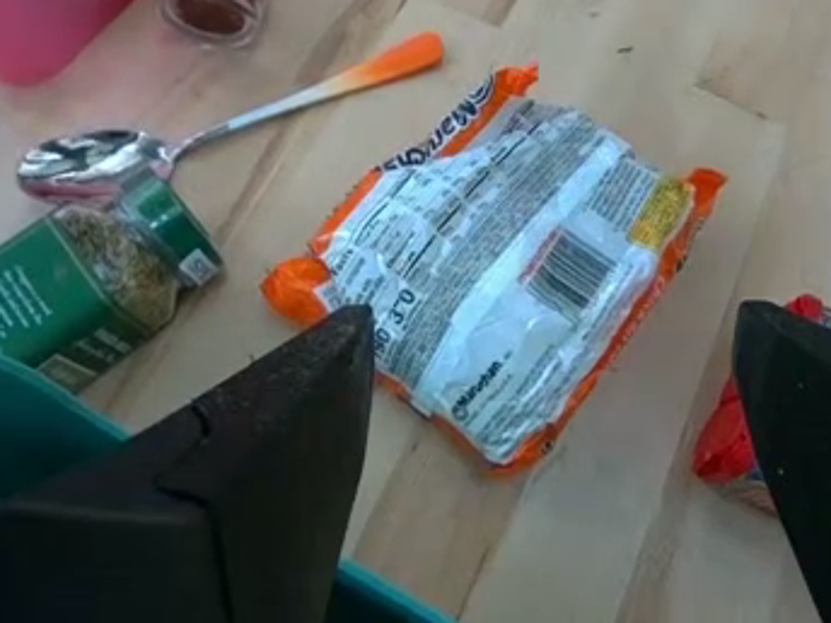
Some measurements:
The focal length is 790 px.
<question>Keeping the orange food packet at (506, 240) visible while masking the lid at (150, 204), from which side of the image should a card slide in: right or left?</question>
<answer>Left</answer>
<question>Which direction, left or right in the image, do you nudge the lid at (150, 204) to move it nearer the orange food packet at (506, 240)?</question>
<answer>Right</answer>
